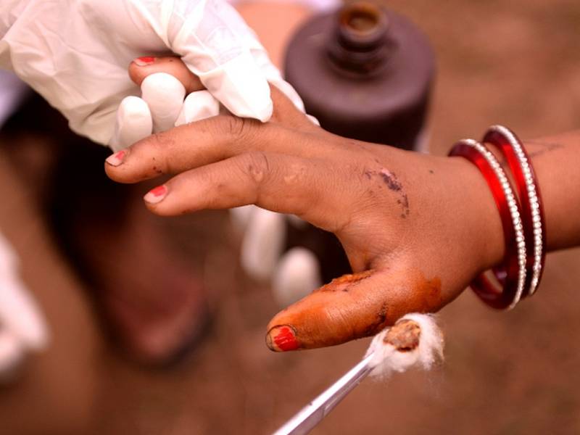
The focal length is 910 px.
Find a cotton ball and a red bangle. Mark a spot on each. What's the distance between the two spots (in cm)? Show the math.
Cotton ball: at (407, 345), depth ≈ 29.6 cm
Red bangle: at (526, 201), depth ≈ 33.1 cm
Gap in the image plane ≈ 6.8 cm
Depth gap = 33.1 − 29.6 = 3.5 cm
Distance = √(gap in the image plane² + depth gap²) = √(6.8² + 3.5²) = 7.6 cm
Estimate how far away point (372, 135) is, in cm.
44.4
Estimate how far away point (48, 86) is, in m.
0.340
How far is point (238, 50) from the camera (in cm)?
32.4
